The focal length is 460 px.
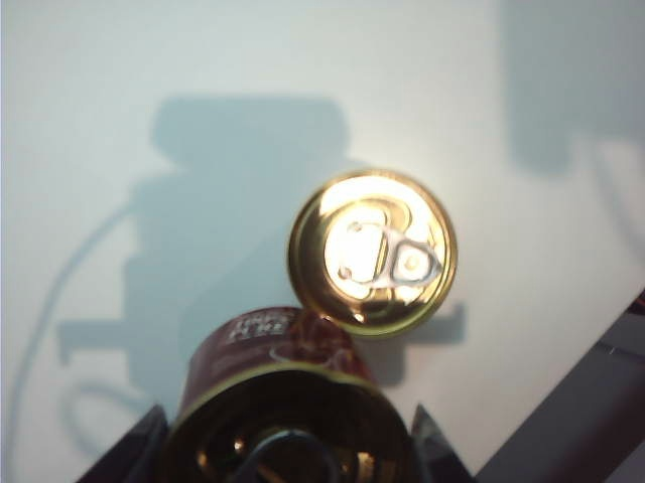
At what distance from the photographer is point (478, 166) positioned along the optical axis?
215 millimetres

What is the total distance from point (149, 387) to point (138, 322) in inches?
1.26

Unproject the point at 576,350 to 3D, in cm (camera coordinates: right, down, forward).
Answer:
(12.0, 5.3, 22.5)

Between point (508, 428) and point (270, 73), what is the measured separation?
0.205m

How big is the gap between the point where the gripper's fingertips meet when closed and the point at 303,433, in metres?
0.004

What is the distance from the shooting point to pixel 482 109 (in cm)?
21.2

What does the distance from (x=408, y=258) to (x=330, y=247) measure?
0.084 feet

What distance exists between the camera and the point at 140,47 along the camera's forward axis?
20.5cm

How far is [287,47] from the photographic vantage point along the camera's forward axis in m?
0.207

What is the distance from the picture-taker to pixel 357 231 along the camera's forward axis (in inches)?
5.75

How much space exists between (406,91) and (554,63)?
69 mm

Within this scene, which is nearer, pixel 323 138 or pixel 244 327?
pixel 244 327

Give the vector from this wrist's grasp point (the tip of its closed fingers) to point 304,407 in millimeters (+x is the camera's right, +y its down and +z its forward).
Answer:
(4, -3, 1)

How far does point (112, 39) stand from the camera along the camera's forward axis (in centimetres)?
20.4

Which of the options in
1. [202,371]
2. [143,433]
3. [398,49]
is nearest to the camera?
[143,433]

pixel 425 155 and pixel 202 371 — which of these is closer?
pixel 202 371

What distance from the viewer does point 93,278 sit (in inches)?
8.41

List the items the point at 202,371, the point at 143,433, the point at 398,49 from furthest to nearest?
the point at 398,49 → the point at 202,371 → the point at 143,433

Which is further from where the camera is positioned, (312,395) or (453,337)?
(453,337)

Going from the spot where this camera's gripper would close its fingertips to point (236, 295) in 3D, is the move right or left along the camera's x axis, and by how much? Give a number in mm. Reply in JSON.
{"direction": "left", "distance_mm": 36}

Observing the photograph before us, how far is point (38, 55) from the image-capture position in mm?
204

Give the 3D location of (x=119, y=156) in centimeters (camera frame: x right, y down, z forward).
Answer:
(-9.6, -3.9, 20.9)

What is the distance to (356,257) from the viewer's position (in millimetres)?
147

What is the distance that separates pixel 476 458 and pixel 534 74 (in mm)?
186

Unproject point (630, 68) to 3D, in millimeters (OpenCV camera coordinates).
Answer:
(139, -81, 213)

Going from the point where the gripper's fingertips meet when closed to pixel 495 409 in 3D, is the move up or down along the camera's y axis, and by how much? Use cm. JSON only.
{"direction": "down", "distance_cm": 4.4}

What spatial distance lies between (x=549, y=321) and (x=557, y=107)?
10.2 cm
